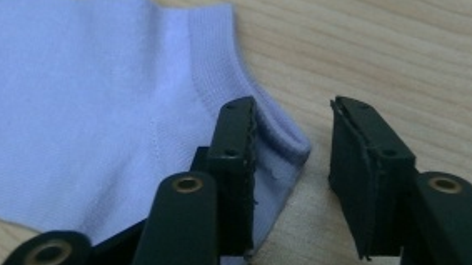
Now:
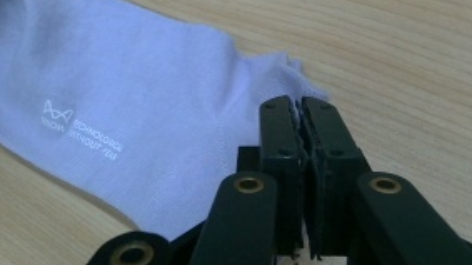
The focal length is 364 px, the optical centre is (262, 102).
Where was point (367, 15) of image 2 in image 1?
out of view
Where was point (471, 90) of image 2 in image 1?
[313, 51]
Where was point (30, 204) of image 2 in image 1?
out of view
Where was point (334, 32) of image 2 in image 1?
out of view
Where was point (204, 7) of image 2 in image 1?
out of view
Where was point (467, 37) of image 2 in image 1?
out of view
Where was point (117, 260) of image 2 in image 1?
on the gripper
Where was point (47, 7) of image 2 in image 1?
out of view
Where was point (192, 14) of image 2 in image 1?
out of view
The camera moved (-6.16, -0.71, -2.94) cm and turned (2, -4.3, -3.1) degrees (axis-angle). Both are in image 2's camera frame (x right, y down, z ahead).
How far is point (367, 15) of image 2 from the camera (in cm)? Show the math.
Same point in image 1: out of view, so can't triangulate
Estimated depth ≈ 17.9 cm
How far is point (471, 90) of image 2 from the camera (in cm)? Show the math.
Same point in image 1: (313, 51)
Lens distortion: small
Without the rotation = (313, 51) rotated by (-2, 4.3, 3.1) degrees = (343, 67)
Shift in x = 343 − 471 = -128 px
Pixels from centre = 343 − 262 = 81 px
Depth = (focal length × move right − pixels from centre × move ahead) ÷ shift = (364 × (-6.16) − 81 × (-2.94)) ÷ (-128) = (-2242.24 − (-238.14)) ÷ (-128) = -2004.1 ÷ (-128) = 15.7 cm
